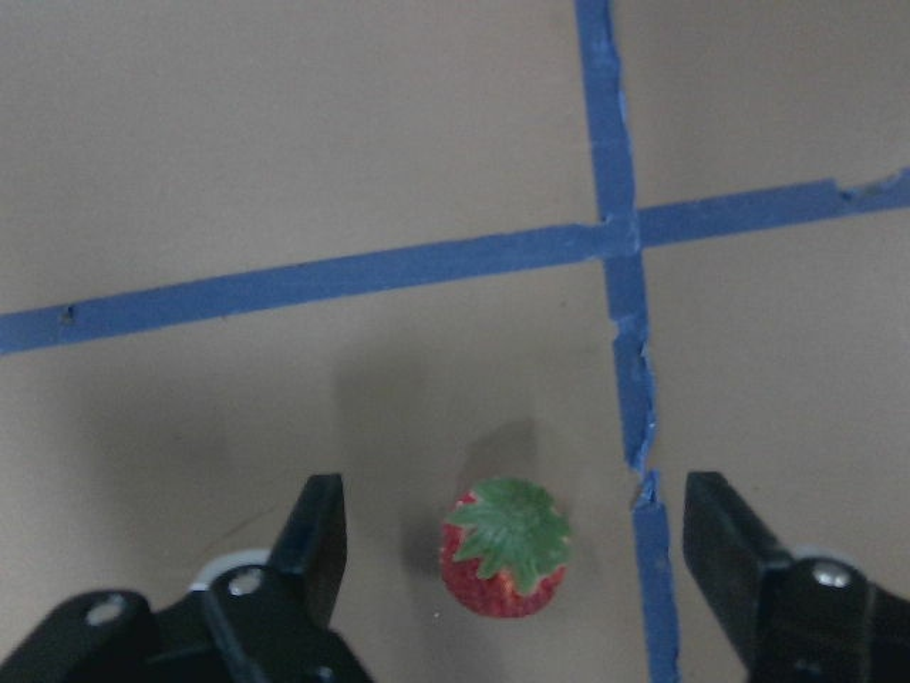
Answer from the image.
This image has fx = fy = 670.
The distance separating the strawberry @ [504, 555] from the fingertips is 1.3 cm.
